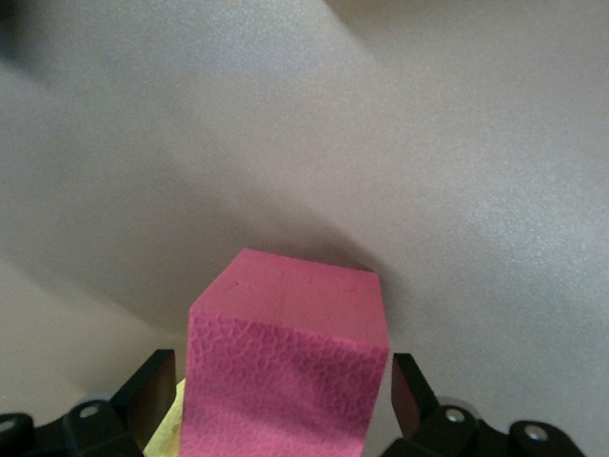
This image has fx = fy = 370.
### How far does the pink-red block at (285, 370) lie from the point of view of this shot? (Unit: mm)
About 110 millimetres

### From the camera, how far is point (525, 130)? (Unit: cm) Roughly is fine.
About 14 centimetres

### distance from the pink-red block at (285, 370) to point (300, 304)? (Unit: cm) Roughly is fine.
About 2 centimetres

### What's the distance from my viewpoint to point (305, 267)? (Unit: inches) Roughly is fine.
About 6 inches

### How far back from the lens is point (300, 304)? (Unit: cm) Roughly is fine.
About 12 centimetres

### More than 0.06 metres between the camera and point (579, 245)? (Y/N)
Y

